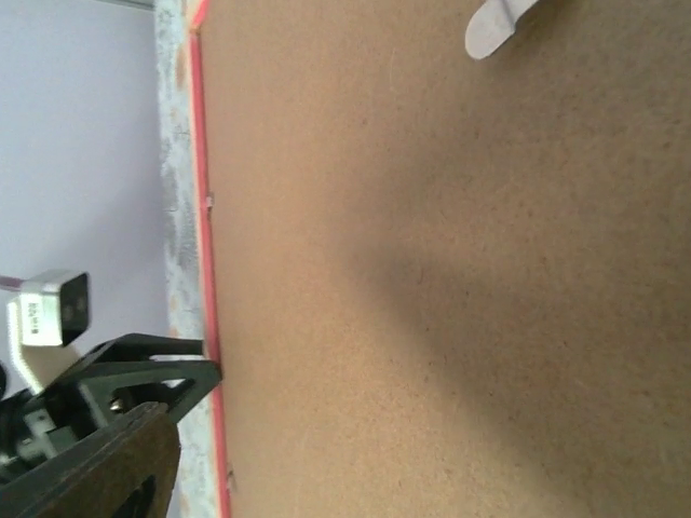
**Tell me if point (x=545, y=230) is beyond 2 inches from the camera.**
Yes.

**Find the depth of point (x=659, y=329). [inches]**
Approx. 3.2 inches.

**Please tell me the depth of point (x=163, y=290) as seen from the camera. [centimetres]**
Approx. 60.3 centimetres.

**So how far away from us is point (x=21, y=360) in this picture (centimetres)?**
Approx. 28.3 centimetres.

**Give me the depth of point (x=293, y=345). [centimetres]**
Approx. 22.3 centimetres.

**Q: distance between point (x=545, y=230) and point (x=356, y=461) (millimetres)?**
Approx. 119 millimetres.

